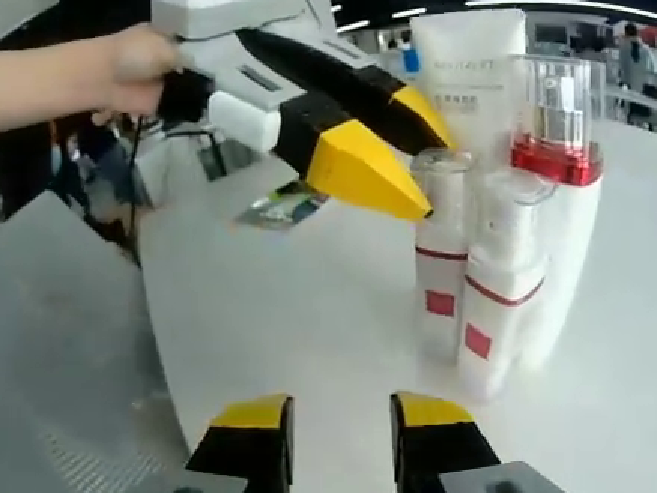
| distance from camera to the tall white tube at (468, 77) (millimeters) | 124 |
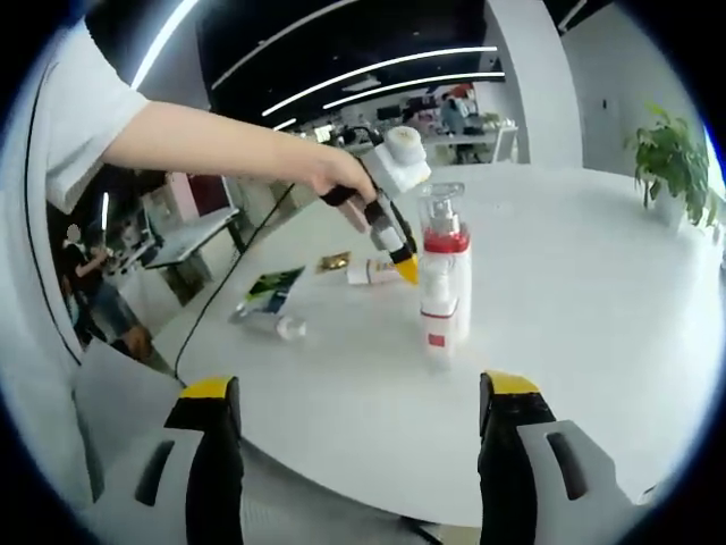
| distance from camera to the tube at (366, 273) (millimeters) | 371 |
